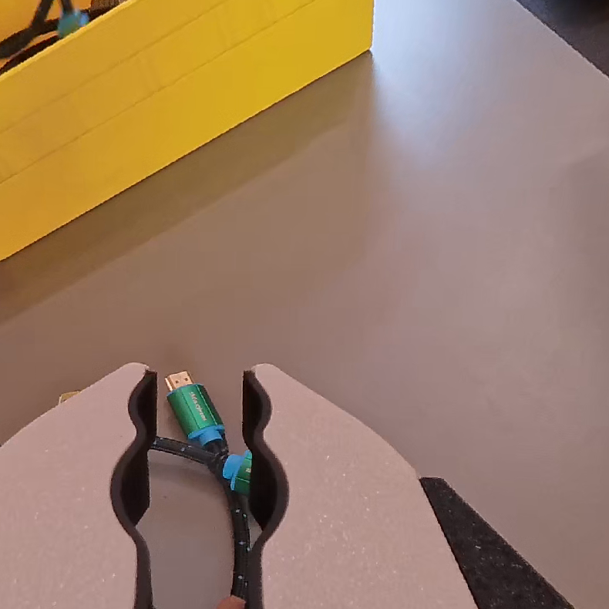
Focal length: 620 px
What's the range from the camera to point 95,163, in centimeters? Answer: 36.3
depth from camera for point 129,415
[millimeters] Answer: 102
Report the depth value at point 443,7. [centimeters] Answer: 43.3
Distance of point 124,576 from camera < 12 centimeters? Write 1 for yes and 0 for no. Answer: 1
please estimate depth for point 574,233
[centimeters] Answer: 32.2
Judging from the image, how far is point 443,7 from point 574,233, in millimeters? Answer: 187
